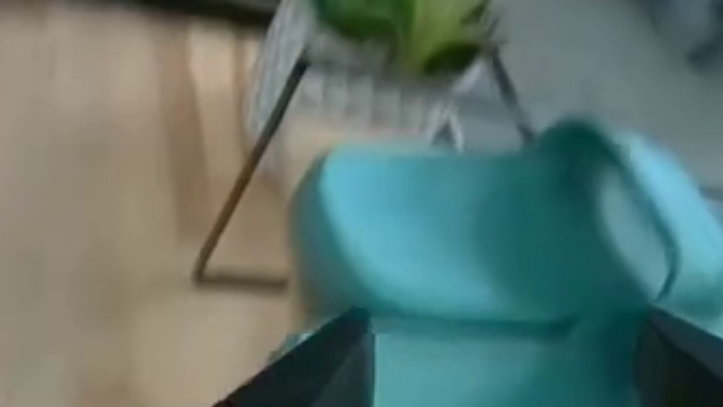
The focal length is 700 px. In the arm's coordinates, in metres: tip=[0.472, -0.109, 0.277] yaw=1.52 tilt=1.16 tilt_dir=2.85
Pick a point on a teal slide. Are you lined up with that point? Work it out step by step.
Teal slide: pixel (502, 285)
Going straight down, the gripper lands: below the image
Gap right in the image: about 0.067 m
Gap up in the image: about 0.105 m
Image right, in the arm's axes = (cos(yaw), sin(yaw)) = (cos(1.52), sin(1.52)) = (0.051, 0.999)
Image up, in the arm's axes = (-sin(yaw), cos(yaw)) = (-0.999, 0.051)
Move = gap right * image right + gap up * image up = 0.067 * (0.051, 0.999) + 0.105 * (-0.999, 0.051) = (-0.101, 0.072) m
New position = tip + move = (0.472, -0.109) + (-0.101, 0.072) = (0.371, -0.037) m
Distance to move = sqrt((-0.101)^2 + 0.072^2) = 0.124 m
Lined up (within 0.02 m)? 0.124 >= 0.02, so no
